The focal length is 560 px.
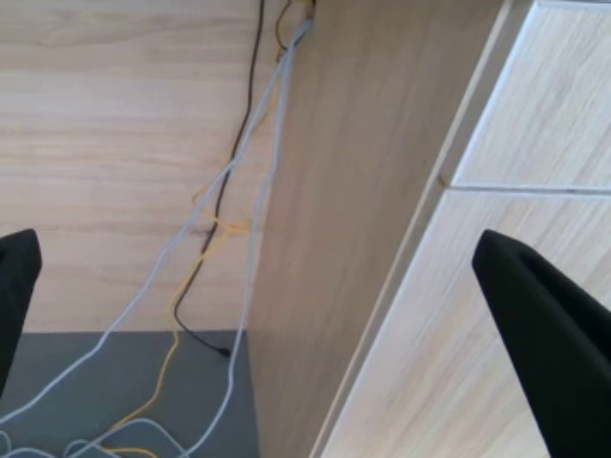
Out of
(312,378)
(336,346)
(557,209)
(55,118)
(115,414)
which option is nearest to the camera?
(557,209)

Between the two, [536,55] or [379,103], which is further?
[379,103]

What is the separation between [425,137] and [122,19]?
52.3 centimetres

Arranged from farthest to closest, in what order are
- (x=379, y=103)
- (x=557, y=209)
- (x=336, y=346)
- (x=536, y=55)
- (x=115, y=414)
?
(x=115, y=414) > (x=336, y=346) > (x=379, y=103) > (x=557, y=209) > (x=536, y=55)

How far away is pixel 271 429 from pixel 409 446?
0.340m

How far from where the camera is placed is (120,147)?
3.016 ft

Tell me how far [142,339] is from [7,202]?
16.10 inches

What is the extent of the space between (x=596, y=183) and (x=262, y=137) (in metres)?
0.564

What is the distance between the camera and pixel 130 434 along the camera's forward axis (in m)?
1.055

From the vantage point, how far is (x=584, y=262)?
0.519m

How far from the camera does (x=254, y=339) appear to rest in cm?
115.9

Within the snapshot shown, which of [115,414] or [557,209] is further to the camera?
[115,414]

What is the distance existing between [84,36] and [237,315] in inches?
25.49

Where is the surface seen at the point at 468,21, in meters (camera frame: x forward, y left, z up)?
(0.408, -0.102, 0.132)

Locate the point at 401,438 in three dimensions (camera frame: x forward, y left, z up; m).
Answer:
(0.700, -0.111, -0.251)

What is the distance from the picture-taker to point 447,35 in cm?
43.5

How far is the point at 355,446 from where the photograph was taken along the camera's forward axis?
2.300ft

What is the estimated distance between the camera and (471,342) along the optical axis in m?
0.579

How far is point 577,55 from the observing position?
1.253 ft

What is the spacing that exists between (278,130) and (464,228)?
50.0cm

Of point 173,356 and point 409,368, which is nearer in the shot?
point 409,368

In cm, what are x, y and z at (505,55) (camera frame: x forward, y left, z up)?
(37.5, -11.5, 10.1)

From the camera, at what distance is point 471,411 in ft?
2.212
